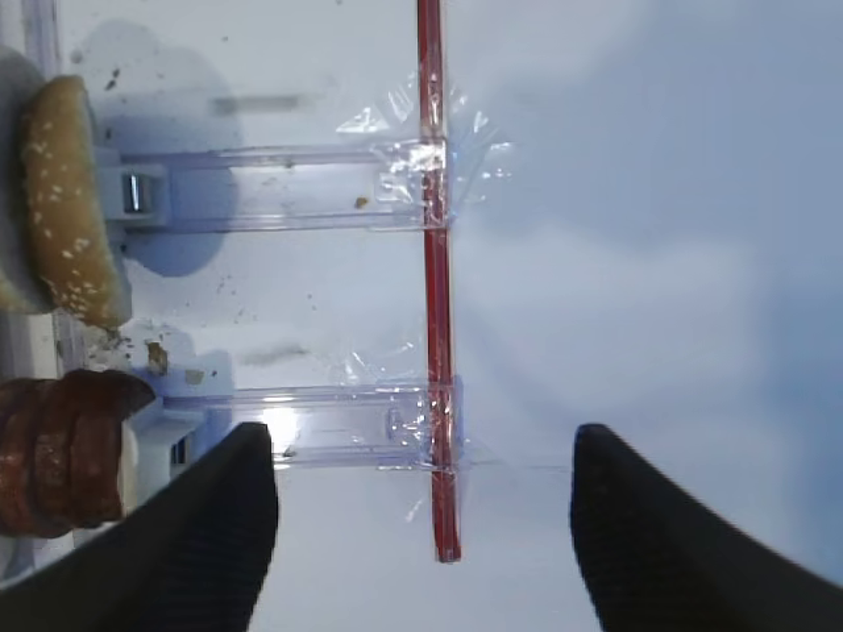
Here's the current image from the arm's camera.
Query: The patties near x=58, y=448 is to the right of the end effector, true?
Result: no
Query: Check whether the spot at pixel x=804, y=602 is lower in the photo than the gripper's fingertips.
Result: yes
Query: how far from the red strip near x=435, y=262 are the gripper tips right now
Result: 17.1 centimeters
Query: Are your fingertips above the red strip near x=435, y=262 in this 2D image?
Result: no
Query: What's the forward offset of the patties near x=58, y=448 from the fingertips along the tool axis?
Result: 9.9 centimeters
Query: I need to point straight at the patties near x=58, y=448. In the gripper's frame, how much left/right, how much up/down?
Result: left: 13.2 centimeters and down: 6.3 centimeters
